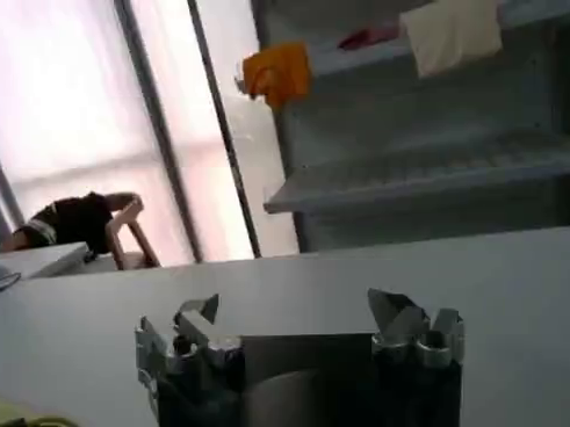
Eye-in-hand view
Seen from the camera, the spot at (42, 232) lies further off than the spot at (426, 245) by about 1.24 meters.
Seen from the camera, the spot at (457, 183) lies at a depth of 1.00 meters.
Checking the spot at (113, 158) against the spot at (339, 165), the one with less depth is the spot at (339, 165).
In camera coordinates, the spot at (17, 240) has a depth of 1.72 meters.
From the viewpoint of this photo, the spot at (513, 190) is 1.29 meters away.
